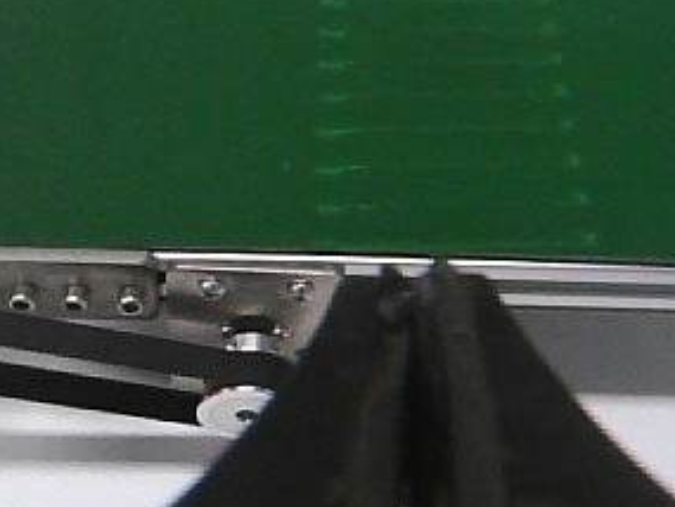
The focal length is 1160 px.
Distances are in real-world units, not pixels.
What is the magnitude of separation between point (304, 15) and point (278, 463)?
32.0cm

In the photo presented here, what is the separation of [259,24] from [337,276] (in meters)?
0.099

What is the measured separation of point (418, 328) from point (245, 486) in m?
0.032

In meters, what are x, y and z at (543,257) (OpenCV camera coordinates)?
(0.058, 0.001, 0.330)

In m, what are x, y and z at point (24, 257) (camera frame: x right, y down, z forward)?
(-0.083, 0.000, 0.322)

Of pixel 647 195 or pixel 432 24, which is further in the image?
pixel 432 24

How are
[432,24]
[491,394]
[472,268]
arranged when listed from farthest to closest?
[432,24]
[472,268]
[491,394]

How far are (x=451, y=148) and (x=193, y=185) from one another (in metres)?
0.078

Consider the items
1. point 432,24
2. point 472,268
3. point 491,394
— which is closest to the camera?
point 491,394

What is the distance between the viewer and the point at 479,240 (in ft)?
1.089

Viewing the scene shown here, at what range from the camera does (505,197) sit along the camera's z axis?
1.116ft

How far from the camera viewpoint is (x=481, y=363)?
87 mm

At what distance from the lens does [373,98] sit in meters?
0.361

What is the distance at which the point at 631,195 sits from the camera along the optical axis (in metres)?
0.342

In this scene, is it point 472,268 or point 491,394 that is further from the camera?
point 472,268

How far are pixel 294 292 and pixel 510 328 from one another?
241 mm

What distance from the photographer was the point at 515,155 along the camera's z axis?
1.148 feet

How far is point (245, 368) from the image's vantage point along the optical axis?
33.3cm

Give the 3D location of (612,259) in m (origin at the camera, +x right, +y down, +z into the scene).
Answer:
(0.078, 0.002, 0.330)

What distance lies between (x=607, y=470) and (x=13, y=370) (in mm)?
281

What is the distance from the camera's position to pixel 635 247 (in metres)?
0.332

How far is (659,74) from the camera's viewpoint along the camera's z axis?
371 millimetres

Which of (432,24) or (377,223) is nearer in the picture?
(377,223)
